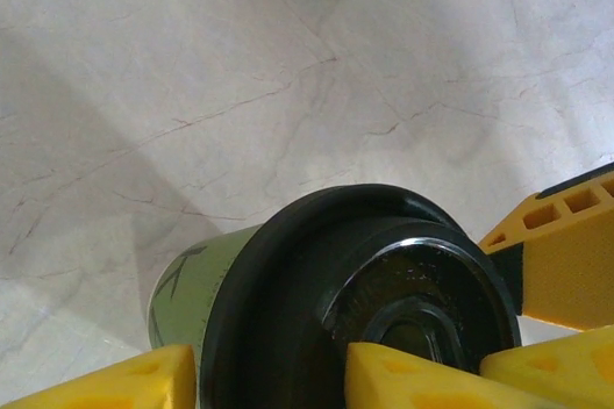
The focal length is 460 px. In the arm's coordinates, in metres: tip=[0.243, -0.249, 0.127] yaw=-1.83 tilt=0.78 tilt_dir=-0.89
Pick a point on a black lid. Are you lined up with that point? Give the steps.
Black lid: at (365, 301)
Spot straight below the gripper: (269, 369)
Offset right in the image ~ 0.016 m
Offset up in the image ~ 0.014 m
Image right, in the arm's axes = (cos(yaw), sin(yaw)) = (cos(-1.83), sin(-1.83)) = (-0.256, -0.967)
Image up, in the arm's axes = (-sin(yaw), cos(yaw)) = (0.967, -0.256)
Move = offset right * image right + offset up * image up = 0.016 * (-0.256, -0.967) + 0.014 * (0.967, -0.256) = (0.009, -0.019) m
Target = tip + move = (0.243, -0.249) + (0.009, -0.019) = (0.252, -0.268) m
Length of the move = sqrt(0.009**2 + (-0.019)**2) = 0.021 m
Lined up (within 0.02 m)? 0.021 >= 0.02, so no
